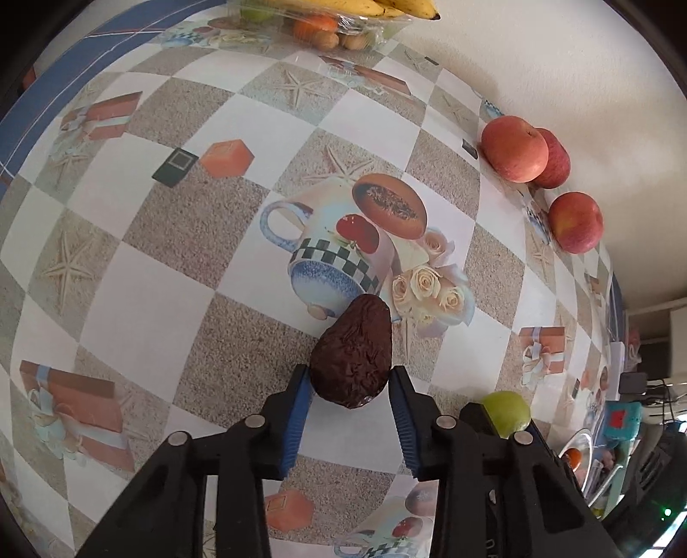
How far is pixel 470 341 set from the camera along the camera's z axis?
0.531ft

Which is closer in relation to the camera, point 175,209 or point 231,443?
point 231,443

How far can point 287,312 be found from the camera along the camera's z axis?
0.412 ft

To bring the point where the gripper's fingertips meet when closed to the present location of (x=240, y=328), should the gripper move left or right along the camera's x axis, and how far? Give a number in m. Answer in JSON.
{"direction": "left", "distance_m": 0.050}

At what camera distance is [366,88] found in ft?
0.540

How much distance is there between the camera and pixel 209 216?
0.116 m

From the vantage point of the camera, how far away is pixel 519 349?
17.9cm

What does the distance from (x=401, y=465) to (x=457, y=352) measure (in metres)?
0.080

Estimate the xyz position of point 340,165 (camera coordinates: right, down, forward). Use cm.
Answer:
(-0.4, -8.2, 14.3)

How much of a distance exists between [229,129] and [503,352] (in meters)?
0.241

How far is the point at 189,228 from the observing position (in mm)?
112

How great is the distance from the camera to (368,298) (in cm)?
12.8

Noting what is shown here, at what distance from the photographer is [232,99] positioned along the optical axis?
0.407ft

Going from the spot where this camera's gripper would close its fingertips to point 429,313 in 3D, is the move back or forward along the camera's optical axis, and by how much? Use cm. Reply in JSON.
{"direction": "forward", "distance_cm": 2.2}

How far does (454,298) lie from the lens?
160mm

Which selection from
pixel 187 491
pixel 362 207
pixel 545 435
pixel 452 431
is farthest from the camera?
pixel 545 435

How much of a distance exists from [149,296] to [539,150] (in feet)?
1.020

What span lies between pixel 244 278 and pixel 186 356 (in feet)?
0.155

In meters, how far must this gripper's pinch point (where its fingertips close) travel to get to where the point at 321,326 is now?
0.026

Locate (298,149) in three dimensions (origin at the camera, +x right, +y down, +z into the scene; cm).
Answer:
(-2.9, -9.0, 13.6)

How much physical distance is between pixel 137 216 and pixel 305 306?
0.106 m

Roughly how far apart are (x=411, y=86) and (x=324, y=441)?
11.95 inches

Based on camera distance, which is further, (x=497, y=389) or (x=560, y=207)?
(x=560, y=207)

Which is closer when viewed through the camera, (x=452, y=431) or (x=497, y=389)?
(x=452, y=431)

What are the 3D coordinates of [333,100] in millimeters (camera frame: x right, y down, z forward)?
(-10, -145, 150)

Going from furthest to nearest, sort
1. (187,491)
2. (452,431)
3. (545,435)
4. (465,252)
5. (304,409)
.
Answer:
(545,435)
(465,252)
(304,409)
(452,431)
(187,491)

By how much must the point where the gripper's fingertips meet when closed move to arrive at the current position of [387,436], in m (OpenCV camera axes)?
(0.022, 0.041, 0.003)
